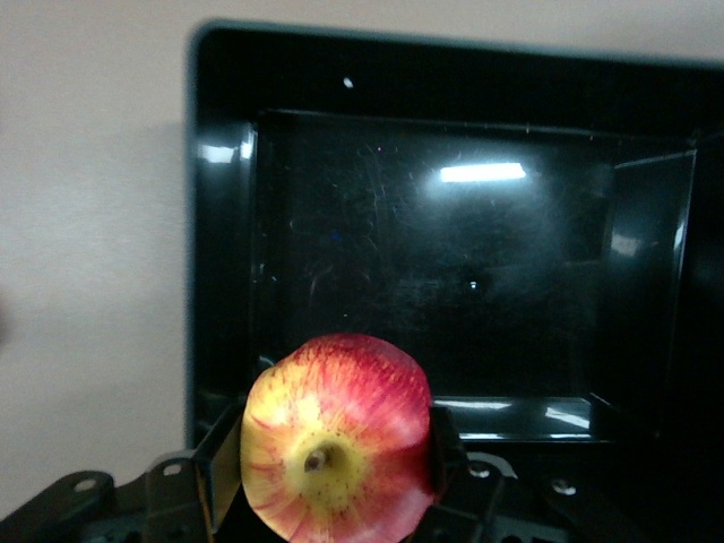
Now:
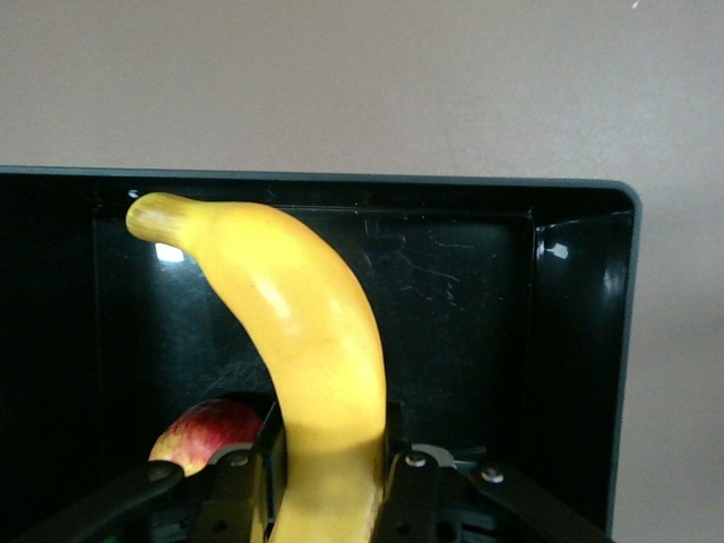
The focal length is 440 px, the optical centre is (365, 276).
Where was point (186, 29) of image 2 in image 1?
out of view
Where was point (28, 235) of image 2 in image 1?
[224, 125]
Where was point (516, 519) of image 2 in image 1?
on the gripper
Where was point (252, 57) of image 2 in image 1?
out of view
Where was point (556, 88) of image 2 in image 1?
out of view
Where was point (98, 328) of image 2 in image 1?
[252, 245]
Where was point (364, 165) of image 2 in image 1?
hidden
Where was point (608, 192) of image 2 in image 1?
out of view
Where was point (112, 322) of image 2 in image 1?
[266, 239]
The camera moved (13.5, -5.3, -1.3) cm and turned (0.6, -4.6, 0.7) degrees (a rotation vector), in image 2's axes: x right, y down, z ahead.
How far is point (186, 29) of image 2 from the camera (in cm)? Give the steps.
Match in image 1: out of view, so can't triangulate
Estimated depth ≈ 28.5 cm
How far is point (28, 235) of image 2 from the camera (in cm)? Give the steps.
Match in image 1: (224, 125)
Lens distortion: small
Corrected for the turn = (224, 125) rotated by (-0.6, 4.6, -0.7) degrees = (261, 135)
Parallax in x = 261 − 28 = 233 px
Pixels from centre = 261 − 365 = -104 px
Depth = (focal length × move right − pixels from centre × move ahead) / parallax = (440 × 13.5 − (-104) × (-1.3)) / 233 = (5940 − 135.2) / 233 = 5804.8 / 233 = 24.9 cm
